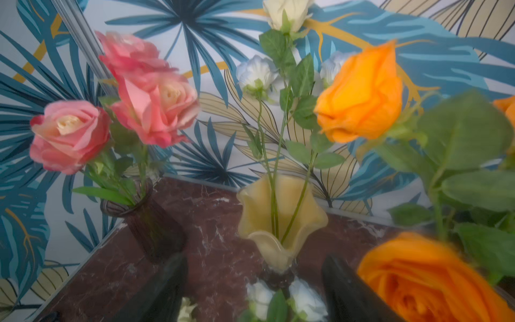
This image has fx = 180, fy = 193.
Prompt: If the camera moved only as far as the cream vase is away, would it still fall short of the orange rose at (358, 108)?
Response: no

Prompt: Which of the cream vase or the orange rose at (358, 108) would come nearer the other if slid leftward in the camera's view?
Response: the orange rose

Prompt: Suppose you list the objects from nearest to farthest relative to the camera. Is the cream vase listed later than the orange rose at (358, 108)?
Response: yes

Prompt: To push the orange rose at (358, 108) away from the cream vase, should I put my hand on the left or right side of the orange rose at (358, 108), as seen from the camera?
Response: left

